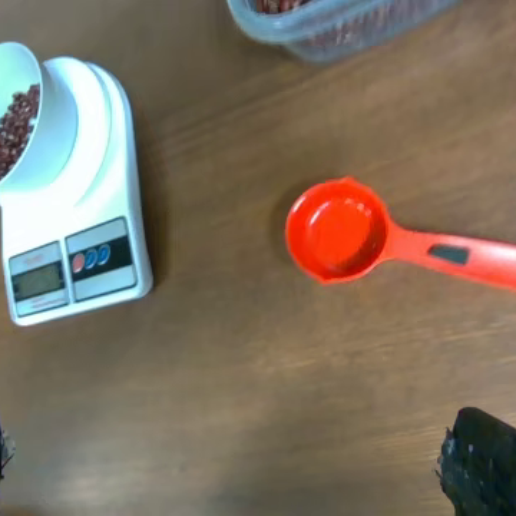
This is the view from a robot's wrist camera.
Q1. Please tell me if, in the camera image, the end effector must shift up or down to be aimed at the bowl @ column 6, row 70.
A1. Up.

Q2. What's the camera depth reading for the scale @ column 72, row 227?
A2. Around 38.4 cm.

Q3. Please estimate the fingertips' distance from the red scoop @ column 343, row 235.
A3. Around 20.6 cm.

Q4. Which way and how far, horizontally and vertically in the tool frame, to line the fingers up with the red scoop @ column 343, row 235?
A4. 6.8 cm right; 3.4 cm down.

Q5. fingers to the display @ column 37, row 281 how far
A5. Around 35.0 cm.

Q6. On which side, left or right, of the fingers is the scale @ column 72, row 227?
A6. Left.

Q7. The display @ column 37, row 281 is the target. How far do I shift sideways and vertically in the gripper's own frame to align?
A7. 16.8 cm left; 11.5 cm down.

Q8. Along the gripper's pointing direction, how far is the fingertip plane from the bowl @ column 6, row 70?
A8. Around 34.0 cm.

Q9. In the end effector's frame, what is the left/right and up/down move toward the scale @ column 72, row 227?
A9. 13.2 cm left; 6.6 cm down.

